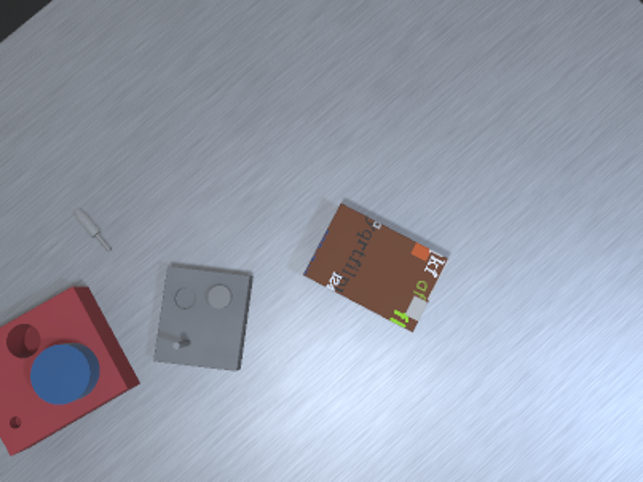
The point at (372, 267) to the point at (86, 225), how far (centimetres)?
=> 24
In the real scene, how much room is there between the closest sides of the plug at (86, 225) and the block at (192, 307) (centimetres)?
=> 5
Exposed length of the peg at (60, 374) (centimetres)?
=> 2
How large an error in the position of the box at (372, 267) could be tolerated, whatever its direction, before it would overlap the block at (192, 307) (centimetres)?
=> 4
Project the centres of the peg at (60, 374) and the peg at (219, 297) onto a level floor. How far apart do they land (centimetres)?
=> 13
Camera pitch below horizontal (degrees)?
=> 85
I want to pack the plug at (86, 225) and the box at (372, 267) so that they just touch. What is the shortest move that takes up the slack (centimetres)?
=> 17
